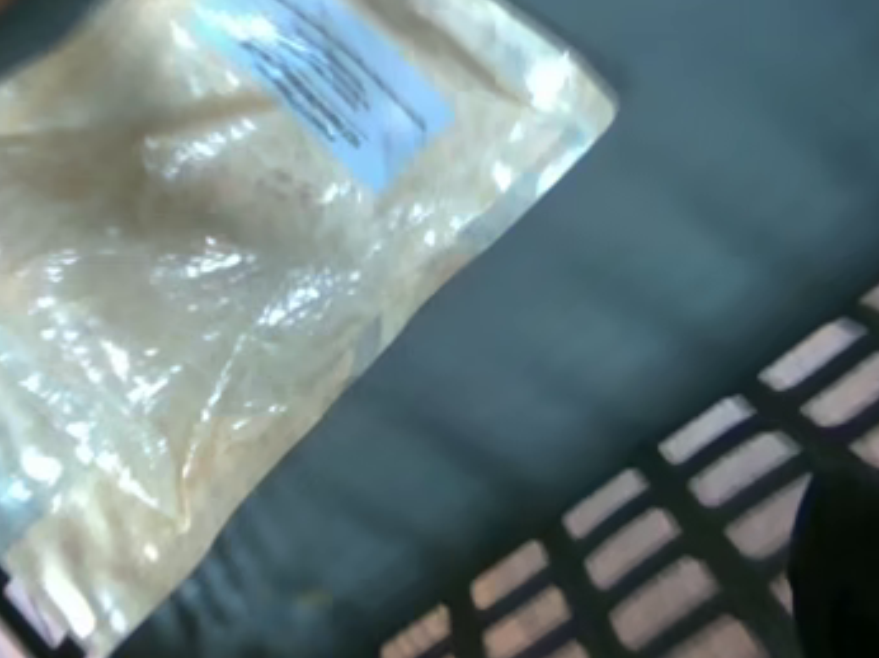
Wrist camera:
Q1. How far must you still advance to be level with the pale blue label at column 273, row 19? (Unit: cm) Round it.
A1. 17 centimeters

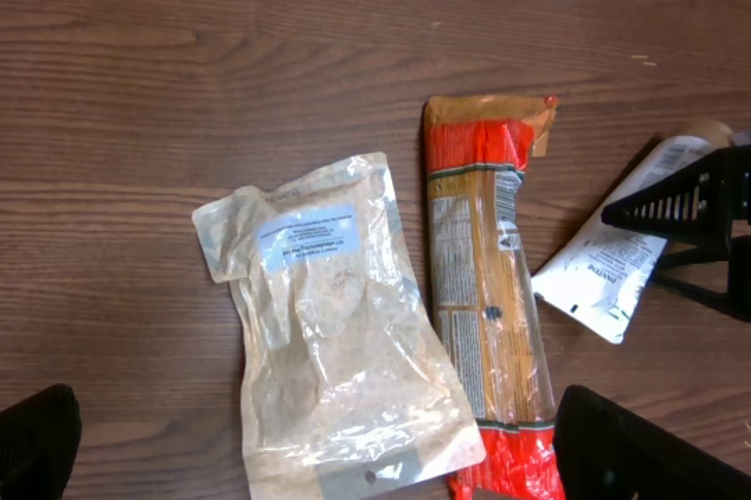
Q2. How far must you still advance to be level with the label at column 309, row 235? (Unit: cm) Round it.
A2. 21 centimeters

